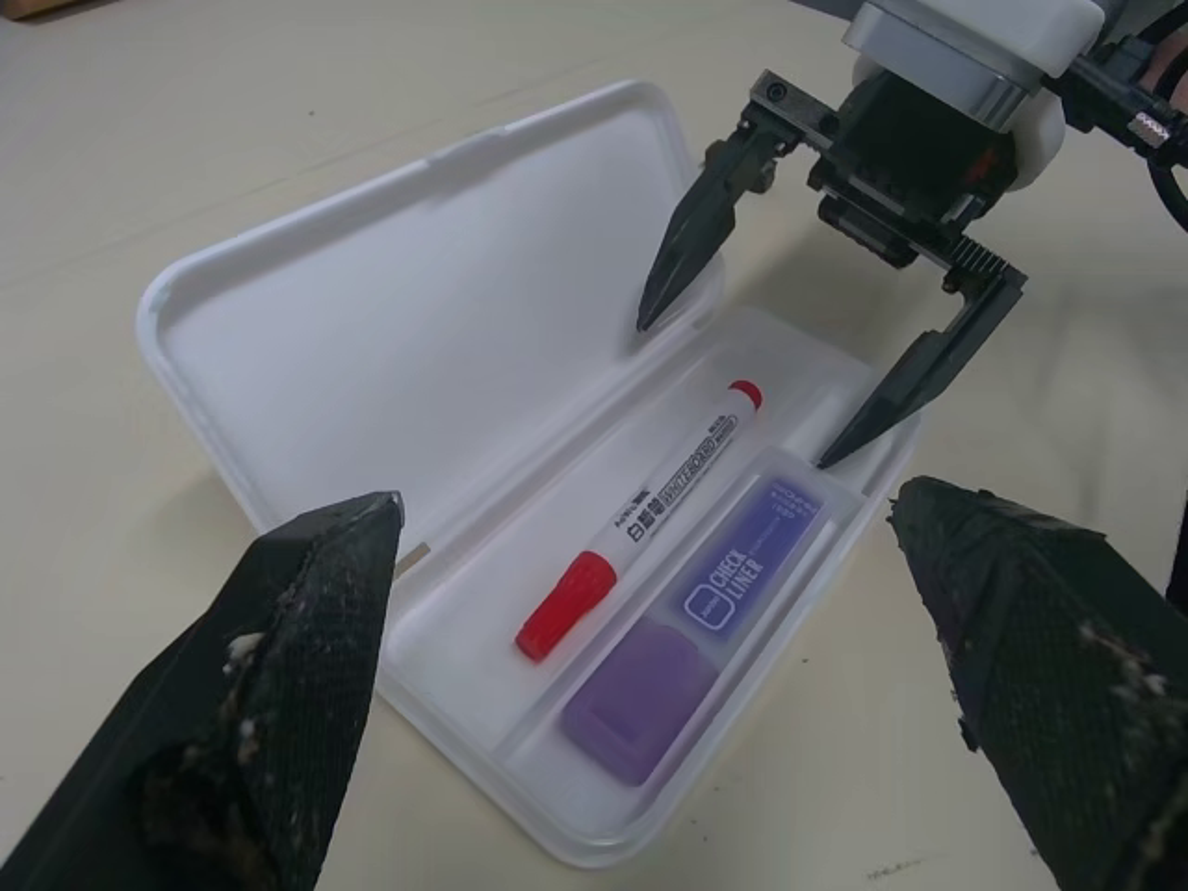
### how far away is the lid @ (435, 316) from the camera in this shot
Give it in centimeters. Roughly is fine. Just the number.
20

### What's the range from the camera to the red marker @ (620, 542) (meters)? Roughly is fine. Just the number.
0.21

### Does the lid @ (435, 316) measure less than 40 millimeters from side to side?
No.

